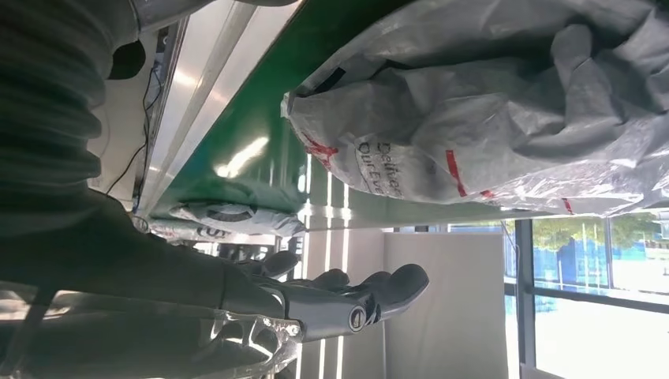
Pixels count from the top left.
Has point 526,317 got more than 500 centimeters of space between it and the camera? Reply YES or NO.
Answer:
NO
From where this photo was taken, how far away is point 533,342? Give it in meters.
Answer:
About 2.823 meters
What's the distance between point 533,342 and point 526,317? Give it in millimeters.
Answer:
About 199 millimeters
